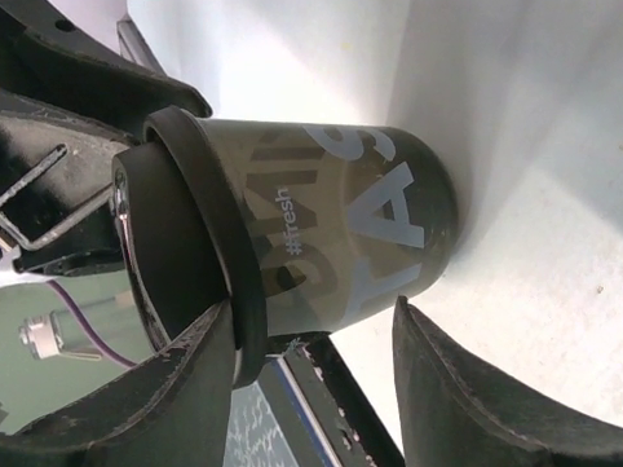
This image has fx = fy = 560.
Along the viewing direction, how far away is the cup @ (336,230) in centimetres? A rough figure will do.
Answer: ~17 centimeters
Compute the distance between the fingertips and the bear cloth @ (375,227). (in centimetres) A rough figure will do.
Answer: not visible
